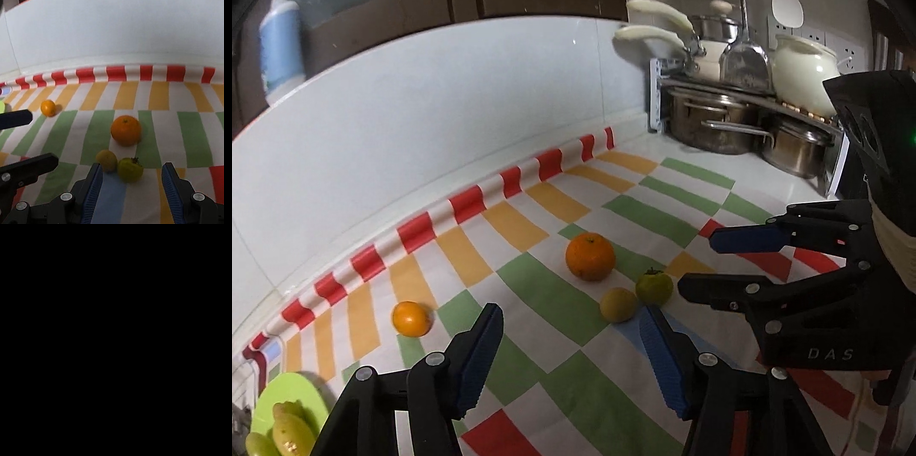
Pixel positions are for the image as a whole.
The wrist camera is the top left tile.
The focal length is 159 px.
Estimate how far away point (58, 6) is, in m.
0.25
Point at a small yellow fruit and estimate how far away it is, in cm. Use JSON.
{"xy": [106, 160], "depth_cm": 17.7}
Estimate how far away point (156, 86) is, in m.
0.33
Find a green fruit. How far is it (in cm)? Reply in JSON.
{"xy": [129, 169], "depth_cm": 16.5}
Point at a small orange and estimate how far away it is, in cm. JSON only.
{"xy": [48, 108], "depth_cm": 26.3}
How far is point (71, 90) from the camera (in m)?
0.34
